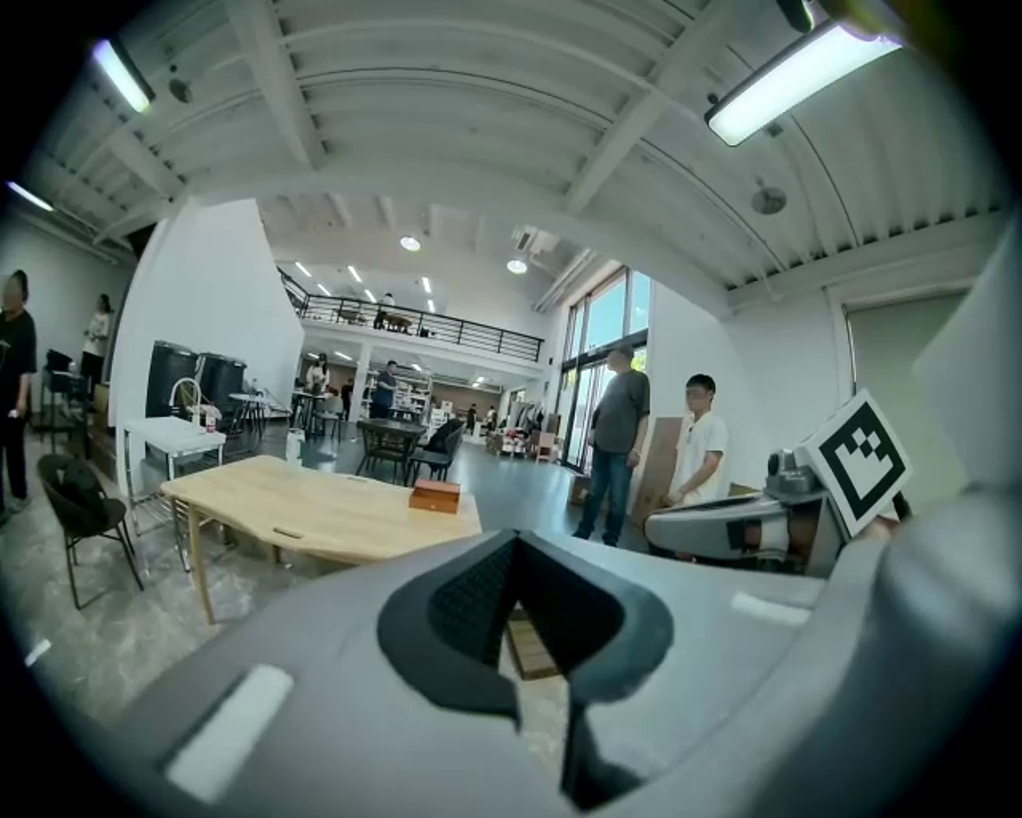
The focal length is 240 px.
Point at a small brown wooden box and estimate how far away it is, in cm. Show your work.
Position in the image: (433, 496)
Edge pixels: (411, 492), (459, 500)
Size in pixels = sqrt((459 - 411)**2 + (500 - 492)**2) = 49 px
Actual size ~ 25.0 cm
Depth = focal length * actual size / size in pixels = 240 * 25.0 / 49 = 122.4 cm
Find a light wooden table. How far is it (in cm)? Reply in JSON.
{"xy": [302, 510], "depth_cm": 72.3}
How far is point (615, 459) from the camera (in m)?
1.80
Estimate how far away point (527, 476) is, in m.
4.11
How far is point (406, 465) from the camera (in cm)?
226.9
